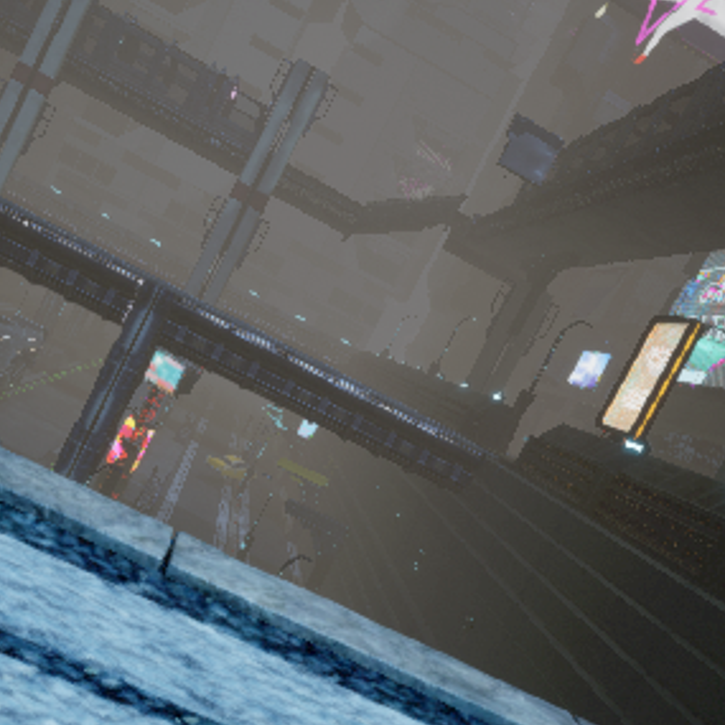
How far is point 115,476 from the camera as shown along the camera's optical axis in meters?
35.3

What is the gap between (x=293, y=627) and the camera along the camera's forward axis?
1894mm

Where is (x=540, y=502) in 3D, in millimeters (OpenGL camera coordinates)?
(5020, -4068, -23054)

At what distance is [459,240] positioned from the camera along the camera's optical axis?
55857mm

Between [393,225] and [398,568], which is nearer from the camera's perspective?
[398,568]

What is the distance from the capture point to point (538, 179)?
135ft

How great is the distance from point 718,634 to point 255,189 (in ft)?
135

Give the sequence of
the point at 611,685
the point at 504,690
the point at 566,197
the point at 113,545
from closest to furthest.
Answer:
the point at 113,545
the point at 504,690
the point at 611,685
the point at 566,197

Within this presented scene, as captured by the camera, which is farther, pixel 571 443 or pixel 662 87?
pixel 662 87

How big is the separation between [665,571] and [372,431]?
13401 mm

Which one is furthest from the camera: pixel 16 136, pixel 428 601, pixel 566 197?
pixel 16 136

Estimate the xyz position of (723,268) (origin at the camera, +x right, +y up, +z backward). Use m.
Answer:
(18.18, 4.53, -42.39)

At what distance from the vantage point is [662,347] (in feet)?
144

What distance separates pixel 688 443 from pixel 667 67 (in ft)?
179

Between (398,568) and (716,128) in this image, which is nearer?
(716,128)

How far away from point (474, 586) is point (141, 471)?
33.1 m

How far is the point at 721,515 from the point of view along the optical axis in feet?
54.2

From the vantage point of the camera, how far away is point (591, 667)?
16.8 metres

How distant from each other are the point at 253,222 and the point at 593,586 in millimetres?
36630

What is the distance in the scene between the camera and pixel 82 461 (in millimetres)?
27031

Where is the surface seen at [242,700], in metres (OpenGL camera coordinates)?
(-0.22, -0.61, -1.41)

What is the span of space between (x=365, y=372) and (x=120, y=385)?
3888 centimetres

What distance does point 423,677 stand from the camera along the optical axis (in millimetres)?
1954
